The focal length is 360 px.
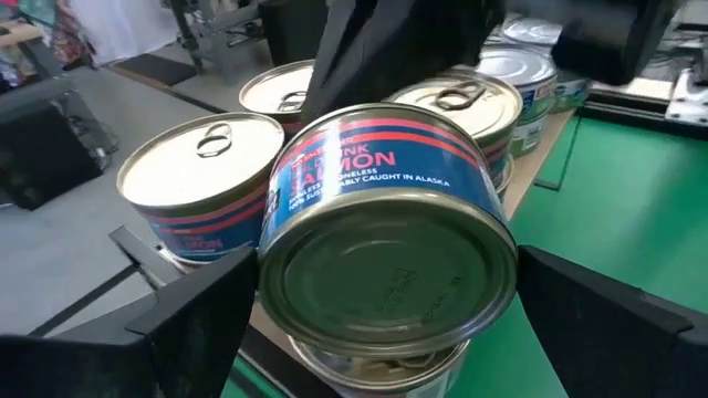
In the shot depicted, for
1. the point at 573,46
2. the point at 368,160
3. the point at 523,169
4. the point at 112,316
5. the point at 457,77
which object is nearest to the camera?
the point at 112,316

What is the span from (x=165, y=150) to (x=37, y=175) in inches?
100.88

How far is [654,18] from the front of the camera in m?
0.104

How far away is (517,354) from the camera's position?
1.018ft

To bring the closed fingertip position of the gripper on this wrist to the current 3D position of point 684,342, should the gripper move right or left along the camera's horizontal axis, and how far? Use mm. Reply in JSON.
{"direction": "right", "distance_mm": 41}

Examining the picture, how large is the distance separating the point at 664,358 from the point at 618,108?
68.3cm

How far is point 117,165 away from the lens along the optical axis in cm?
237.1

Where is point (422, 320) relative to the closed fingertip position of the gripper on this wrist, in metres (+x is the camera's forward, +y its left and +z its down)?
(0.002, -0.010, 0.018)

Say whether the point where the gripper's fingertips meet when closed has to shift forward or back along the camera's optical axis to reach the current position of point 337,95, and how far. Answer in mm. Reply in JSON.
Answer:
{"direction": "forward", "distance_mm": 30}

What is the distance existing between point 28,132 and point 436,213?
267.3 cm

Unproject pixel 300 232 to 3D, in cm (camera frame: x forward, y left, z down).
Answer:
(9.0, 1.4, 0.8)

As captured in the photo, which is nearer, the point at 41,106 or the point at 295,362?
the point at 295,362

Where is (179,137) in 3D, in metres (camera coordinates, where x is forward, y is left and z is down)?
(0.203, 0.101, -0.037)

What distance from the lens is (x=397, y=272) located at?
0.100m

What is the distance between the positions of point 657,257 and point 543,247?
114 mm

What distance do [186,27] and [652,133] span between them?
12.220 ft

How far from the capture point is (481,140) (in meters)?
0.173

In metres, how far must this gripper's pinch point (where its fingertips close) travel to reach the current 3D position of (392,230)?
0.022

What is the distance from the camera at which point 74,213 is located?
2018mm

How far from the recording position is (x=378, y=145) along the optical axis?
3.76 inches

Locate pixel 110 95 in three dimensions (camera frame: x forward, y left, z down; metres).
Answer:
(3.280, 2.283, -0.987)

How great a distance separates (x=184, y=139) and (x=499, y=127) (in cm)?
16.9

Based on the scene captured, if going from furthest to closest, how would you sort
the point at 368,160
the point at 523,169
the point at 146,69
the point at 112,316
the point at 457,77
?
the point at 146,69
the point at 523,169
the point at 457,77
the point at 368,160
the point at 112,316

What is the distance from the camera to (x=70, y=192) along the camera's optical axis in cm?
219.4

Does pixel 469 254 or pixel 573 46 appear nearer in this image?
pixel 469 254

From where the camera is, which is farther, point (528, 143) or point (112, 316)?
point (528, 143)

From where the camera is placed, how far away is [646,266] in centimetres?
37.8
